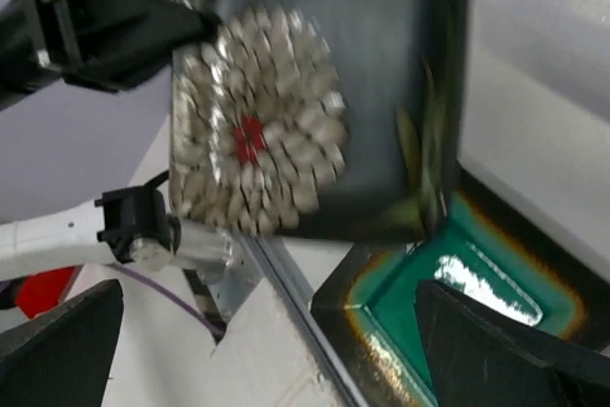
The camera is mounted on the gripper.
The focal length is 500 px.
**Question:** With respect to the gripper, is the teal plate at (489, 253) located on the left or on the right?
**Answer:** right

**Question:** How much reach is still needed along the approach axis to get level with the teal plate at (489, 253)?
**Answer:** about 0.155 meters

